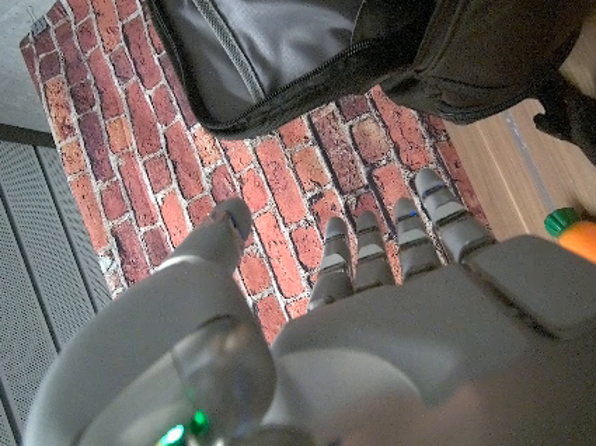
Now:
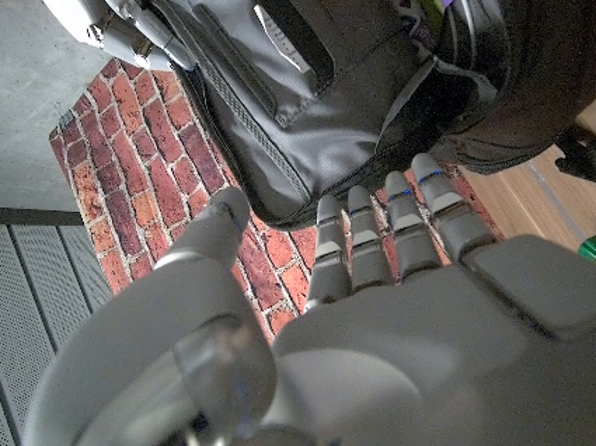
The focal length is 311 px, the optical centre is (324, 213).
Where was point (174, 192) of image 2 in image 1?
[151, 122]
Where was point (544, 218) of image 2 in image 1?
[518, 183]
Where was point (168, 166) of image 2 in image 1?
[146, 92]
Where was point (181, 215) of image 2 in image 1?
[157, 146]
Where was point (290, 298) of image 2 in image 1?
[261, 243]
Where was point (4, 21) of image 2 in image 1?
out of view
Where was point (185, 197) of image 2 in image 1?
[163, 128]
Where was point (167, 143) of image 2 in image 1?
[146, 67]
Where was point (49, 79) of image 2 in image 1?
out of view
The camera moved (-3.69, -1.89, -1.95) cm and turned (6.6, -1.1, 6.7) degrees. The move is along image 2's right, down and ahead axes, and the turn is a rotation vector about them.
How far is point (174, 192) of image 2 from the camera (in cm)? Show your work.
In image 1: (151, 122)
Lens distortion: small, but non-square pixels can throw off triangulation
Depth ≈ 81.4 cm
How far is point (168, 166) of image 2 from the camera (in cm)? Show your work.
In image 1: (146, 92)
Lens distortion: small, but non-square pixels can throw off triangulation
Depth ≈ 82.8 cm
